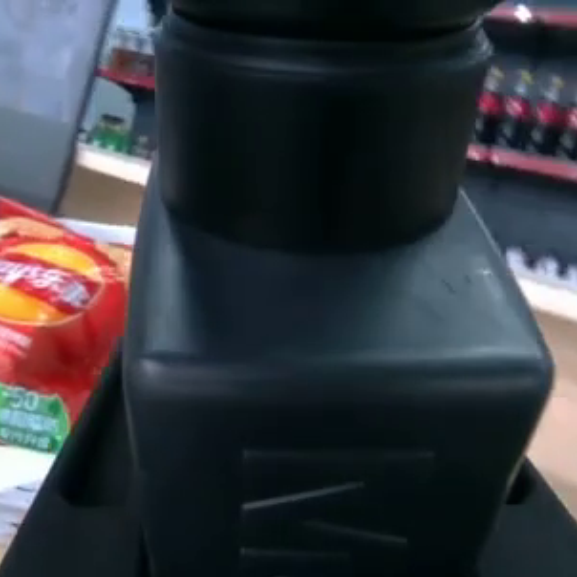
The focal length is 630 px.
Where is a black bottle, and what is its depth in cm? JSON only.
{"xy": [339, 365], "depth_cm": 5.4}
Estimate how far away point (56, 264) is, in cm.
37.8
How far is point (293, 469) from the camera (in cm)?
5.9
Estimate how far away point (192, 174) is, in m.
0.065
